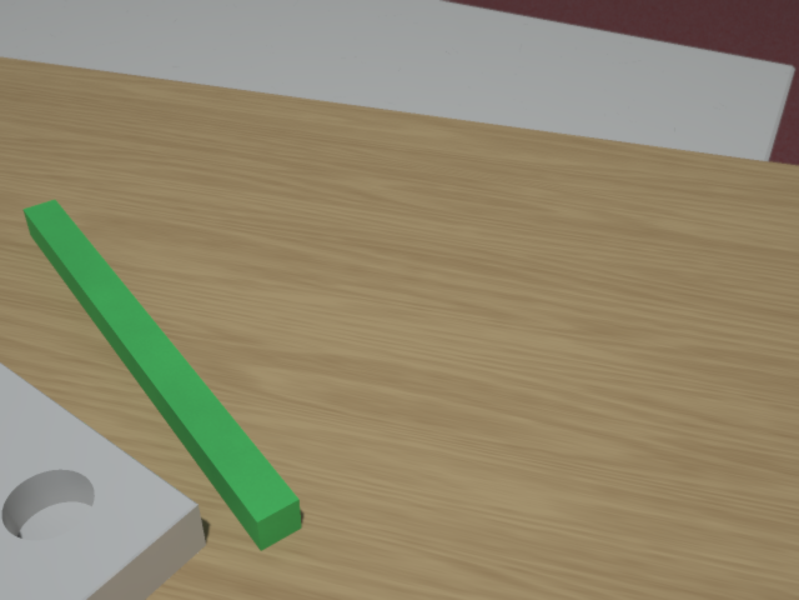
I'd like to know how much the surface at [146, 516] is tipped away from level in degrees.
~0 degrees

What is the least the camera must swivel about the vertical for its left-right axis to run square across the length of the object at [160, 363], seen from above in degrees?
~38 degrees

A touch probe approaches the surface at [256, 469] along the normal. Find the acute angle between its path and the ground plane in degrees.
~90 degrees

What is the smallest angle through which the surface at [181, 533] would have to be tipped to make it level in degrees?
~90 degrees

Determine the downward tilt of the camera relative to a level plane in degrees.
~38 degrees

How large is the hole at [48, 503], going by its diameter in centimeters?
~2 cm

